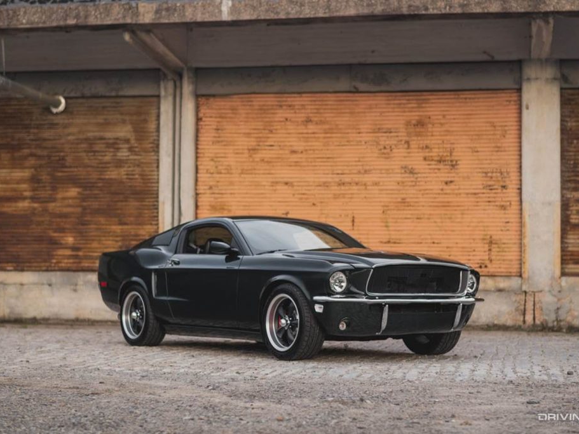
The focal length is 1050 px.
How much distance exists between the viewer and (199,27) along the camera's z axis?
597 inches

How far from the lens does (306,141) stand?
1672cm

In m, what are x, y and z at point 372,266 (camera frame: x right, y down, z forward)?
(0.73, 0.43, 9.13)

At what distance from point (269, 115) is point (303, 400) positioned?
10.5 m

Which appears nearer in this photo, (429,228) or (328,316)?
(328,316)

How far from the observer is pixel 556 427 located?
5749 millimetres

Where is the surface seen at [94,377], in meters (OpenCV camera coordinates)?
(-1.51, 1.24, 8.11)

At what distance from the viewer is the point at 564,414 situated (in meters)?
6.19

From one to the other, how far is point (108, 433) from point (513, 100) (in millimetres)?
11847

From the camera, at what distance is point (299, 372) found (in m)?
8.38

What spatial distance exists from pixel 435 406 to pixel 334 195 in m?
10.2

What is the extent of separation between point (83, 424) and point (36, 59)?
12.6 m

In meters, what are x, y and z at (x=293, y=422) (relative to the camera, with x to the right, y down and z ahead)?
(0.03, 1.16, 5.89)

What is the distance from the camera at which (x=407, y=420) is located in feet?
19.6

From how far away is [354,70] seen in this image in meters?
16.7

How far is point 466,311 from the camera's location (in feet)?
32.6

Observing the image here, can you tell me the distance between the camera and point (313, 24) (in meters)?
15.7

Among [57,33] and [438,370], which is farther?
[57,33]

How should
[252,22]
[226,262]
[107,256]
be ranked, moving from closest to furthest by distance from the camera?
[226,262] → [107,256] → [252,22]

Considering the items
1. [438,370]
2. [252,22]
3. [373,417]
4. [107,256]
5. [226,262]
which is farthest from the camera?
[252,22]

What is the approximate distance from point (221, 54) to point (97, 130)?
248cm

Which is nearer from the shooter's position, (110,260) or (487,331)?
(110,260)

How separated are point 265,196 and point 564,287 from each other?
4859mm
